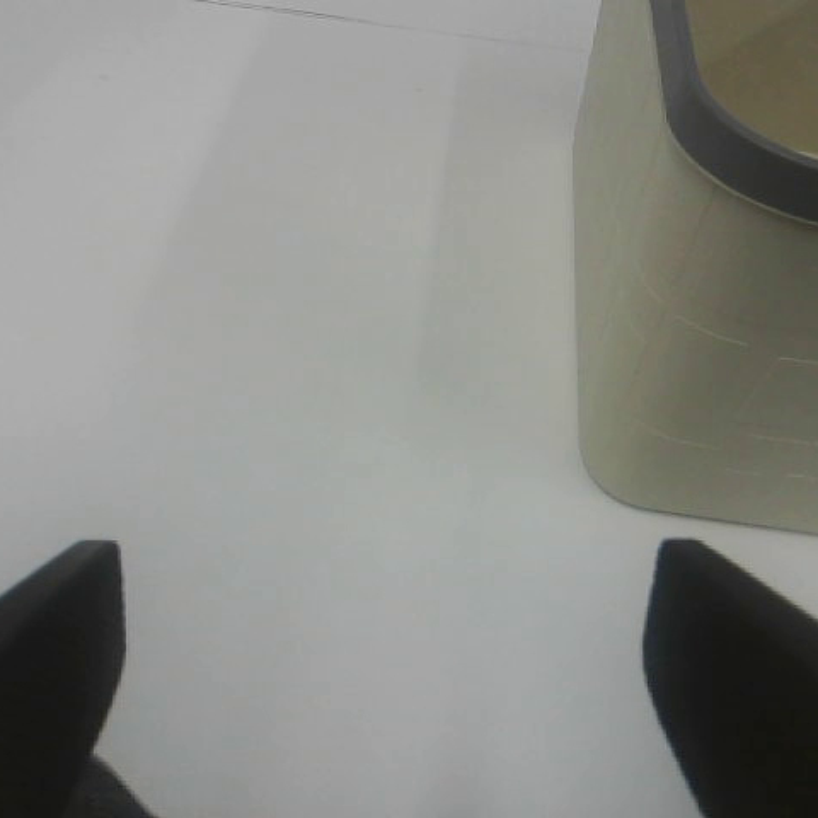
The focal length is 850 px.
> Point to a beige bin, then give the depth in m.
<726, 377>, 0.323 m
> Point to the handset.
handset not visible
